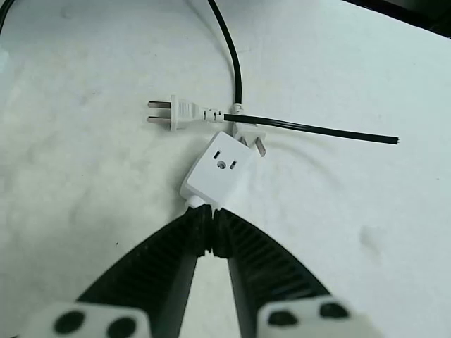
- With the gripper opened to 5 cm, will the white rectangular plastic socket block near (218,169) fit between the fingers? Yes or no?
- Yes.
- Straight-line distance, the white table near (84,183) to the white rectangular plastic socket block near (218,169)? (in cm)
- ~9 cm.
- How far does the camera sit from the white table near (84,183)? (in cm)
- ~21 cm.
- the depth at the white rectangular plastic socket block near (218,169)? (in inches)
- ~9 in.
